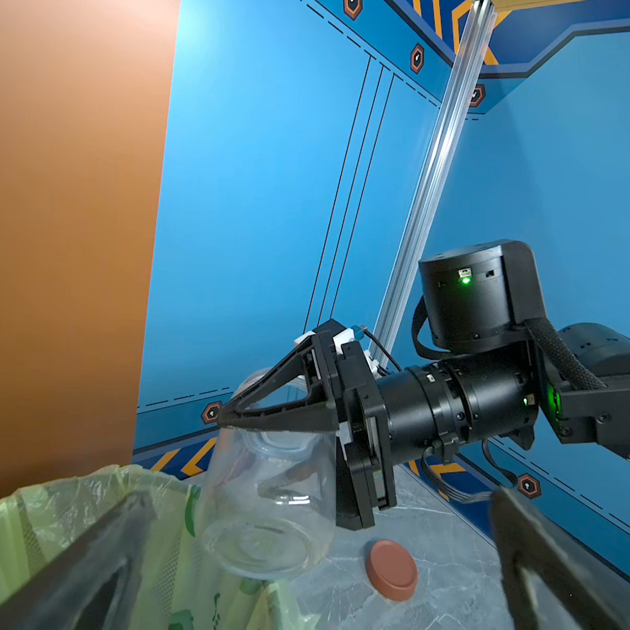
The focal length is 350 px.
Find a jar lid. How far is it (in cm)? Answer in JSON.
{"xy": [392, 571], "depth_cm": 55.5}
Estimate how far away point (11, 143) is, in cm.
35.1
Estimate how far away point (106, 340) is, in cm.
48.1
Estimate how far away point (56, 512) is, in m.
0.259
